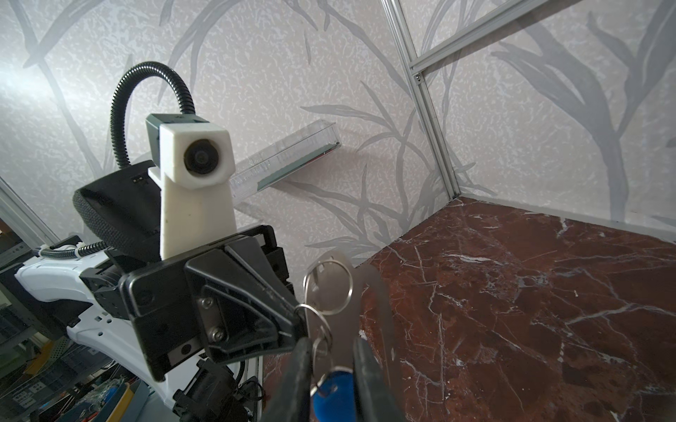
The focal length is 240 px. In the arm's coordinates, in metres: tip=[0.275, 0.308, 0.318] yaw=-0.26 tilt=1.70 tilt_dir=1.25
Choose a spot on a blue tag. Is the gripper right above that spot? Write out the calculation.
Blue tag: pixel (334, 408)
Spot straight below the gripper: (335, 363)
Error right in the image ≈ -0.003 m
Error up in the image ≈ -0.011 m
Image right, in the arm's axes = (cos(yaw), sin(yaw)) = (cos(-0.26), sin(-0.26)) = (0.966, -0.257)
Image up, in the arm's axes = (-sin(yaw), cos(yaw)) = (0.257, 0.966)
Move = error right × image right + error up × image up = -0.003 × (0.966, -0.257) + (-0.011) × (0.257, 0.966) = (-0.006, -0.010) m
New position = tip + move = (0.275, 0.308) + (-0.006, -0.010) = (0.269, 0.298) m
Distance to move = √((-0.006)² + (-0.010)²) = 0.012 m
Lined up (within 0.02 m)? 0.012 < 0.02, so yes
